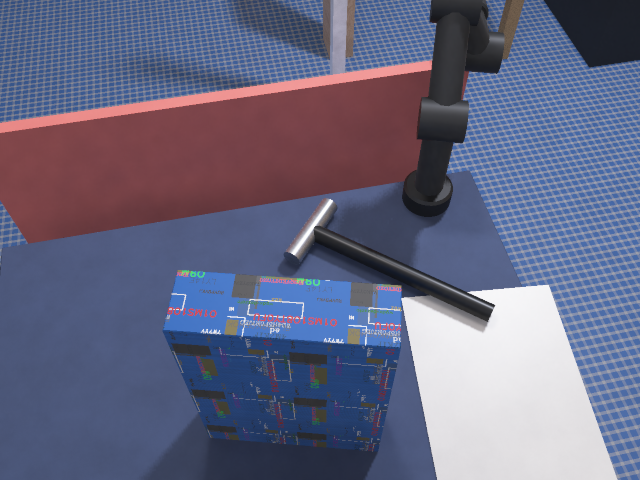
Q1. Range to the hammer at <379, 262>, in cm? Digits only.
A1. 89.4

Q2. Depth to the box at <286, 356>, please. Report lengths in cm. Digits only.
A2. 57.3

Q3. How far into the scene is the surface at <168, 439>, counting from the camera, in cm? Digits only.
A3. 78.0

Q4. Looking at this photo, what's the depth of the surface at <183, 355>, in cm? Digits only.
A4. 59.0

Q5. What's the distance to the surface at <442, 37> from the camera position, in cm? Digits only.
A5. 82.3

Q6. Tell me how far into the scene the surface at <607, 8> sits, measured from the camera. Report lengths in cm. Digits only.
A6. 234.5

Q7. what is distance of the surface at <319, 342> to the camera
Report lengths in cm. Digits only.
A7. 54.6

